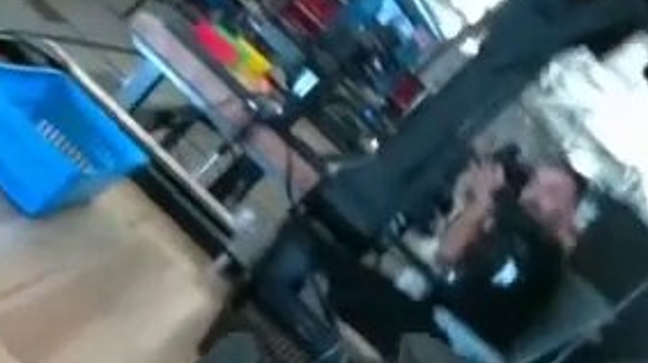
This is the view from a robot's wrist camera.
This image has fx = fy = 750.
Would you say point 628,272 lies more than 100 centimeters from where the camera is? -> Yes.
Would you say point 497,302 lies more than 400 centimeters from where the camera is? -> No.
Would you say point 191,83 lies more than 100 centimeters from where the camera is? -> Yes.
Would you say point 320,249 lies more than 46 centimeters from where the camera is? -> Yes.
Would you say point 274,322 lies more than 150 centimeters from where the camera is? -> No.
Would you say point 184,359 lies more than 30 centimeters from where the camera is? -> Yes.
